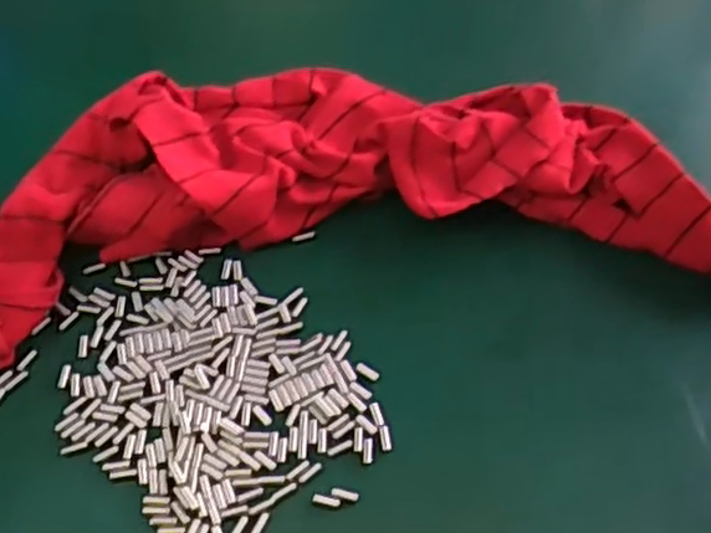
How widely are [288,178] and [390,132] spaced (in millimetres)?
66

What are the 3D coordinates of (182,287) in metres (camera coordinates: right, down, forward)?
(-0.100, 0.012, 0.481)

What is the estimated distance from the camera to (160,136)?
466 mm

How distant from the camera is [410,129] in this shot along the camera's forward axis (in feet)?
1.598

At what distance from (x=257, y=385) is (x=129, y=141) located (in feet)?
0.549

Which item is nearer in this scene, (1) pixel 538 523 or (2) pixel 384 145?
(1) pixel 538 523

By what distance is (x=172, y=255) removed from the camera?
493 mm

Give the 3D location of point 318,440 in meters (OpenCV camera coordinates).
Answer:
(-0.019, 0.090, 0.433)

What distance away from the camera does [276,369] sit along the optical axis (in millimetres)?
453

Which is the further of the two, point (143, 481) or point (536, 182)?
point (536, 182)

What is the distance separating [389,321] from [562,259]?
109mm

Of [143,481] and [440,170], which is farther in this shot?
[440,170]

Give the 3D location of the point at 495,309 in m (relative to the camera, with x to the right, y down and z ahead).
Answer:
(0.077, 0.024, 0.466)

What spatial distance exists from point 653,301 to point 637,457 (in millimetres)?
93

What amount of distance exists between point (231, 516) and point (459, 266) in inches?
7.36

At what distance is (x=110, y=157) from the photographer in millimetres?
494

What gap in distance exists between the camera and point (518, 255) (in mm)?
490

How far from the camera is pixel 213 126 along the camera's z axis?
516mm

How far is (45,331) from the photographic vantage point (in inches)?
18.40

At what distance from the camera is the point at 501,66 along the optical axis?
73.3 centimetres

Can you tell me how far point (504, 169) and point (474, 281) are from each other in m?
0.067
